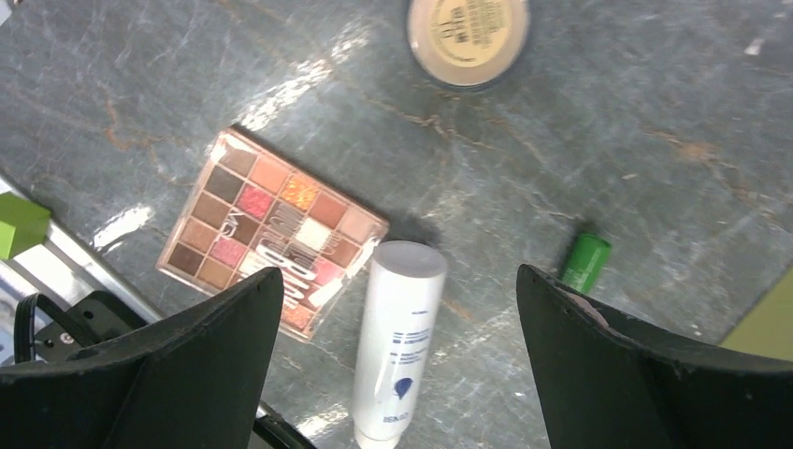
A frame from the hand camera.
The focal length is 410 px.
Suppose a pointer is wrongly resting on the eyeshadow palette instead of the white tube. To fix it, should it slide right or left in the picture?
Right.

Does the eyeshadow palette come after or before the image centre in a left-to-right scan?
Before.

